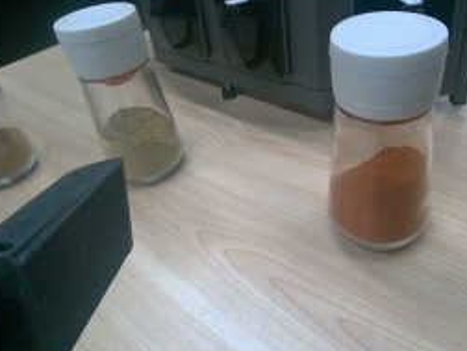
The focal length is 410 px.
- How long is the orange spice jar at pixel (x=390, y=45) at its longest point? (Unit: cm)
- 14.2 centimeters
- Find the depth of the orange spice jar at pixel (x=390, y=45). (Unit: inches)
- 7.7 inches
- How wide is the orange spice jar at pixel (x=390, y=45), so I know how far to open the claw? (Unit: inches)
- 2.1 inches
